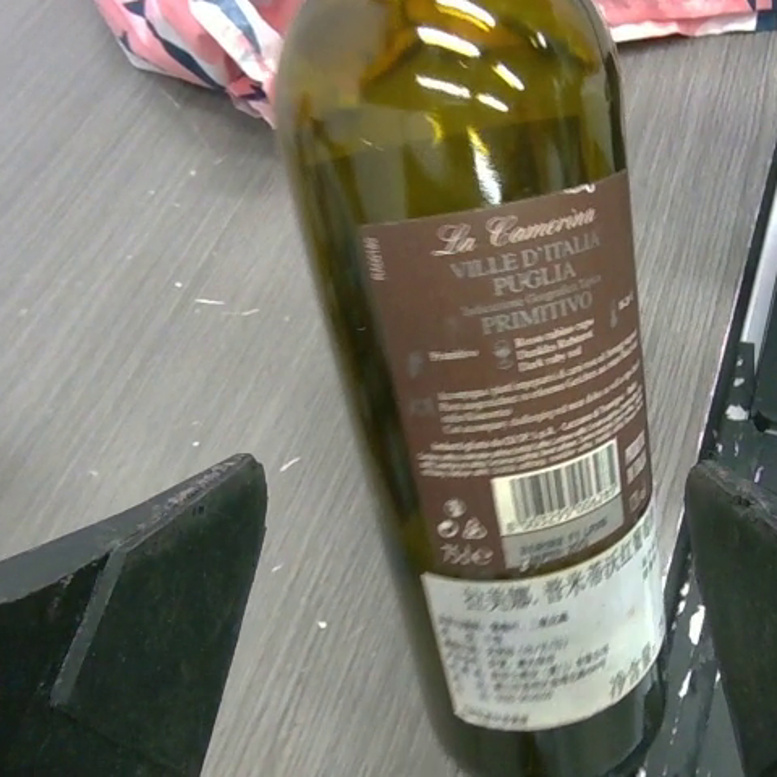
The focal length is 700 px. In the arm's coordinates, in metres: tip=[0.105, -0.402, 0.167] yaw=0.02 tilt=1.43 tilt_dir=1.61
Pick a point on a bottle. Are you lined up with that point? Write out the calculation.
Bottle: at (449, 120)
Spot straight below the gripper: (473, 476)
Gap right in the picture: about 0.002 m
Gap up in the picture: about 0.043 m
Picture right, in the arm's axes = (cos(yaw), sin(yaw)) = (cos(0.02), sin(0.02)) = (1.000, 0.020)
Picture up, in the arm's axes = (-sin(yaw), cos(yaw)) = (-0.020, 1.000)
Move = gap right * picture right + gap up * picture up = 0.002 * (1.000, 0.020) + 0.043 * (-0.020, 1.000) = (0.001, 0.043) m
Target = tip + move = (0.105, -0.402) + (0.001, 0.043) = (0.106, -0.359) m
Length of the move = sqrt(0.001^2 + 0.043^2) = 0.043 m
Lined up (within 0.02 m)? 0.043 >= 0.02, so no
